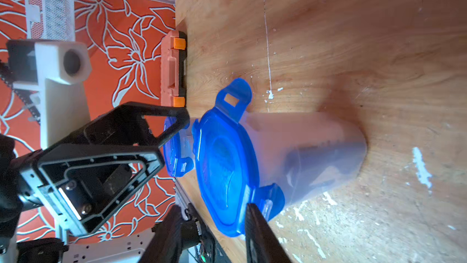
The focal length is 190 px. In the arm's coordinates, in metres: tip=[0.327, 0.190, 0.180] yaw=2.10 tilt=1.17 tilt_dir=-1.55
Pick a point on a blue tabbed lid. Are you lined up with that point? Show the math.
Blue tabbed lid: at (226, 158)
Spot straight below the gripper: (271, 199)
Gap right in the image ≈ -0.029 m
Gap up in the image ≈ 0.017 m
Image right, in the arm's axes = (cos(yaw), sin(yaw)) = (cos(2.10), sin(2.10)) = (-0.505, 0.863)
Image up, in the arm's axes = (-sin(yaw), cos(yaw)) = (-0.863, -0.505)
Move = gap right × image right + gap up × image up = -0.029 × (-0.505, 0.863) + 0.017 × (-0.863, -0.505) = (0.000, -0.034) m
Target = tip + move = (0.327, 0.190) + (0.000, -0.034) = (0.327, 0.156) m
Distance to move = √(0.000² + (-0.034)²) = 0.034 m
Lined up (within 0.02 m)? 0.034 ≥ 0.02, so no
